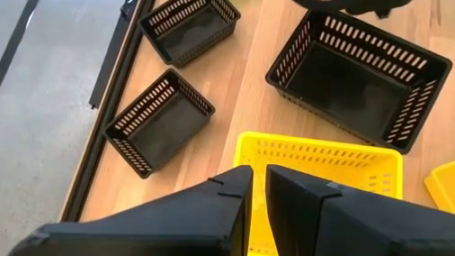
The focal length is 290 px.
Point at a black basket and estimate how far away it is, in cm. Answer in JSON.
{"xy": [352, 72], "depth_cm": 35.8}
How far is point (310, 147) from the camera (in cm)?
28.2
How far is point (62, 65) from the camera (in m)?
1.581
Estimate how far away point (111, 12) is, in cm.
165.3
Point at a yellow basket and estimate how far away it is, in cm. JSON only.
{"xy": [362, 167], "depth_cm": 30.3}
